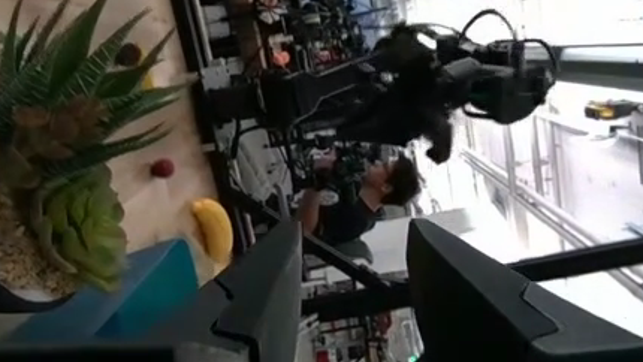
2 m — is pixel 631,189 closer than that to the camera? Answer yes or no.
no

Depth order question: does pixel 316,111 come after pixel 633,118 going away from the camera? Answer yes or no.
no

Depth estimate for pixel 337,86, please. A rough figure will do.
approx. 0.7 m

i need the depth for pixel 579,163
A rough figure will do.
approx. 3.4 m

